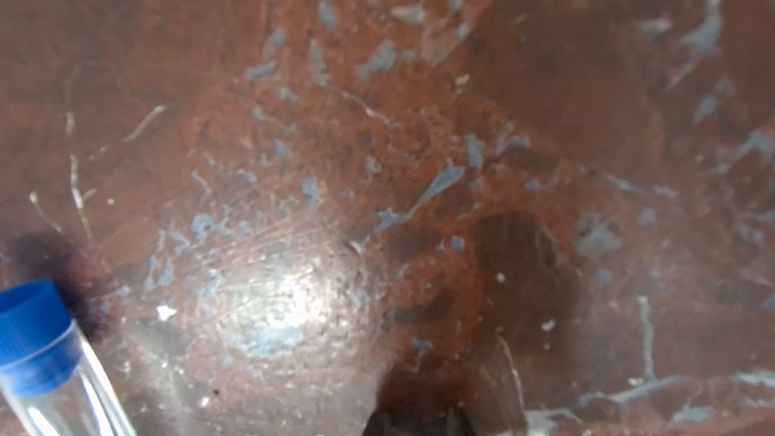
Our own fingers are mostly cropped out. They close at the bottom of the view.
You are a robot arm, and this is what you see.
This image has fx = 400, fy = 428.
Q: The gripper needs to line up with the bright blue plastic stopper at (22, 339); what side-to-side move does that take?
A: left: 80 millimeters
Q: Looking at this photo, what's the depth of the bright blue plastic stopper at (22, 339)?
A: approx. 81 millimeters
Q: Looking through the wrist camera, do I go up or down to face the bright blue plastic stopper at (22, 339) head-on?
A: up
